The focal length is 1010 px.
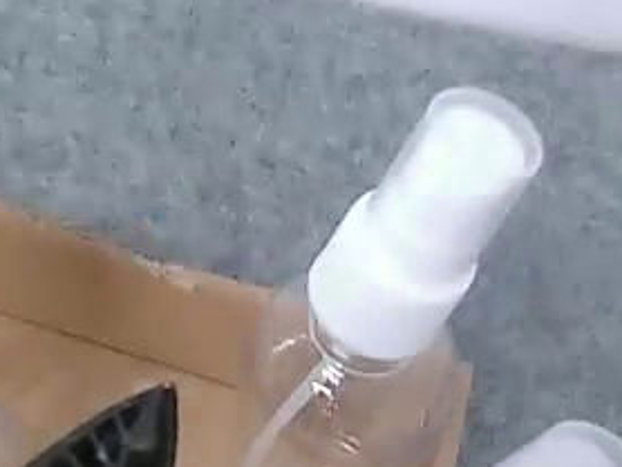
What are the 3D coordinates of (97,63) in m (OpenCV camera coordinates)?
(-0.095, -0.075, 0.446)

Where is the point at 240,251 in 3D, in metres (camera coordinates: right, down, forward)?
(-0.028, 0.007, 0.405)

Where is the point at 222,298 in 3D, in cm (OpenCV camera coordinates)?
(-2.9, 2.1, 32.8)

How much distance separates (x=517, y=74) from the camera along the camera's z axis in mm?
460

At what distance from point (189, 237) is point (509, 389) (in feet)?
0.455

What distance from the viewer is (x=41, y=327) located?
0.375m

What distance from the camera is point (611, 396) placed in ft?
1.203

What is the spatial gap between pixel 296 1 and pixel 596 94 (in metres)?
0.144

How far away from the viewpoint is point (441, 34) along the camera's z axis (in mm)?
471

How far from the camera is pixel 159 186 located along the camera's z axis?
1.371 ft

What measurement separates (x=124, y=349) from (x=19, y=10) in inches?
7.20

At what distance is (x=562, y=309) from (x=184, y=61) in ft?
0.643

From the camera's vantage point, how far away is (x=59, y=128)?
0.428m

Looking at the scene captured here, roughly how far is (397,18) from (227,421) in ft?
0.713

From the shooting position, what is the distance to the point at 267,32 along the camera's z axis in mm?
463

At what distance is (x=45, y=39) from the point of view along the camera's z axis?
1.483 ft

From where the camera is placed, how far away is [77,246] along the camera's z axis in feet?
1.094

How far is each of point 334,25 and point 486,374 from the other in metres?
0.185
